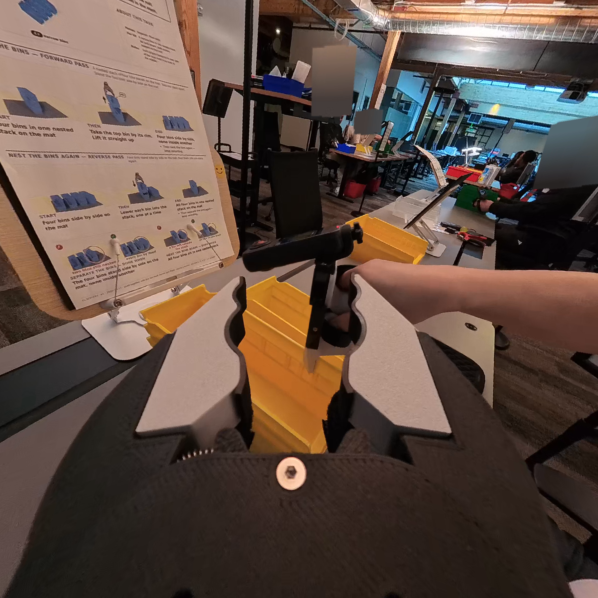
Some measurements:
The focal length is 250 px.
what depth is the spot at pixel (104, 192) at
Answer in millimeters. roughly 348 mm
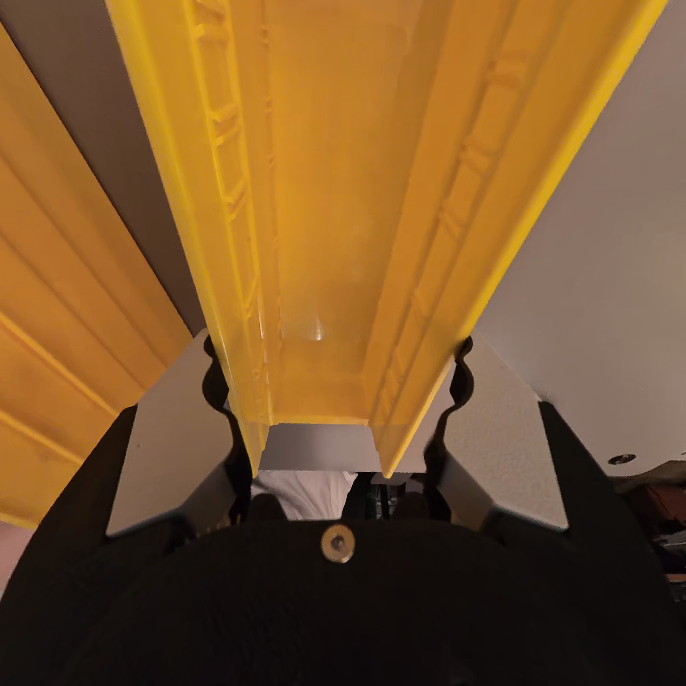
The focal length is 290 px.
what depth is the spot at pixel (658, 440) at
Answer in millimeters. roughly 395 mm
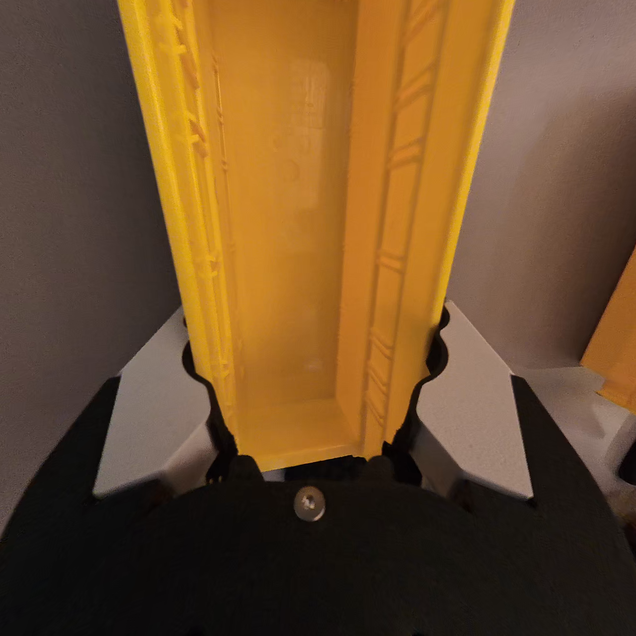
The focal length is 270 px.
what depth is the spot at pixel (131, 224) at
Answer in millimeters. roughly 159 mm
